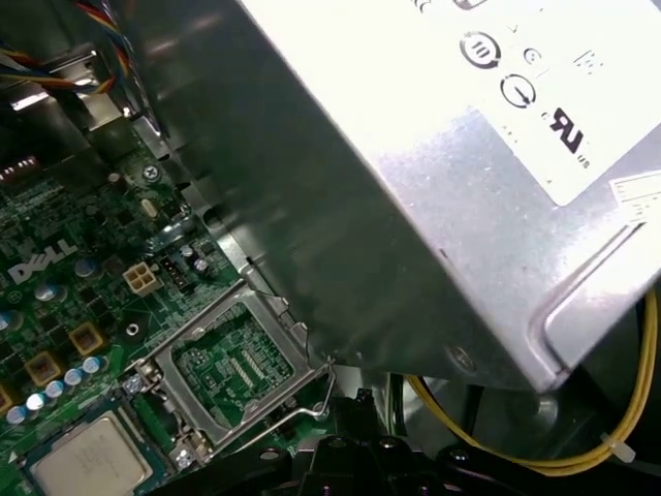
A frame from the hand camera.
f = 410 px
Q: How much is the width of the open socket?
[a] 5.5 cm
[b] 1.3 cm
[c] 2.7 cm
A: [a] 5.5 cm
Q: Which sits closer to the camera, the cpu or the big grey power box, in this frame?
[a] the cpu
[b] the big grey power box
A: [b] the big grey power box
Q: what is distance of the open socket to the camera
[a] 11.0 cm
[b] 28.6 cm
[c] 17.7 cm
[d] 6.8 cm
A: [c] 17.7 cm
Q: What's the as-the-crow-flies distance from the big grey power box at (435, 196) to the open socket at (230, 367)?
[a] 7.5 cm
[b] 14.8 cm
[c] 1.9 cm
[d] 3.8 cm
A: [b] 14.8 cm
